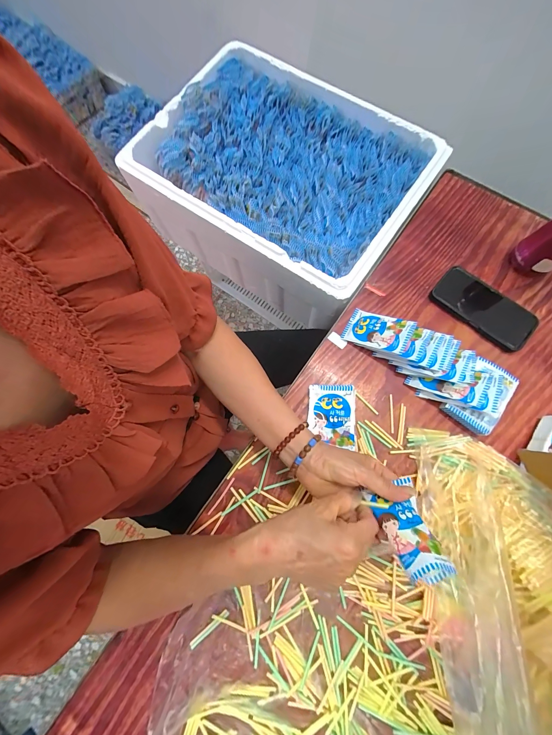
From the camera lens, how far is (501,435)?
42.0 cm

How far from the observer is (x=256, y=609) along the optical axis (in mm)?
366

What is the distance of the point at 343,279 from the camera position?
0.48m

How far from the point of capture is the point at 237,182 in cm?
57.0

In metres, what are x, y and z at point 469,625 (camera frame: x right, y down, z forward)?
(0.223, 0.298, 0.309)

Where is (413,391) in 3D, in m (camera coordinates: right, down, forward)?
(0.224, 0.040, 0.438)

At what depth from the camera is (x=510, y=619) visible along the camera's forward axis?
11.32 inches

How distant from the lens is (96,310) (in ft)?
0.62

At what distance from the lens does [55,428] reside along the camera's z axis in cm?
17.6

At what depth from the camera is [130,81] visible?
50.14 inches

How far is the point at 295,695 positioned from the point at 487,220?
818 mm

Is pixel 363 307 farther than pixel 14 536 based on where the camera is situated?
Yes

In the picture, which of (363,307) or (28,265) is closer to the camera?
(28,265)

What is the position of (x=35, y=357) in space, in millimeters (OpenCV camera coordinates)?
(-156, -7, 174)

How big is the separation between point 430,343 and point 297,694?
19.91 inches

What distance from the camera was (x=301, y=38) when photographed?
0.49 metres

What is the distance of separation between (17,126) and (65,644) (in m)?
0.40

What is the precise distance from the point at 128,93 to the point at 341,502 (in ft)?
6.07

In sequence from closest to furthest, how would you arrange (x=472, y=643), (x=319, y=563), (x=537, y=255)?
(x=319, y=563) < (x=472, y=643) < (x=537, y=255)

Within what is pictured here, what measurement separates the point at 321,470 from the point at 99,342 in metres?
0.26

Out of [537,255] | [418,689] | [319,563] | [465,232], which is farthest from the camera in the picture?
[465,232]

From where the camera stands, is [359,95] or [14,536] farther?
[359,95]

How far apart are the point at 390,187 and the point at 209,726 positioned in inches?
36.01
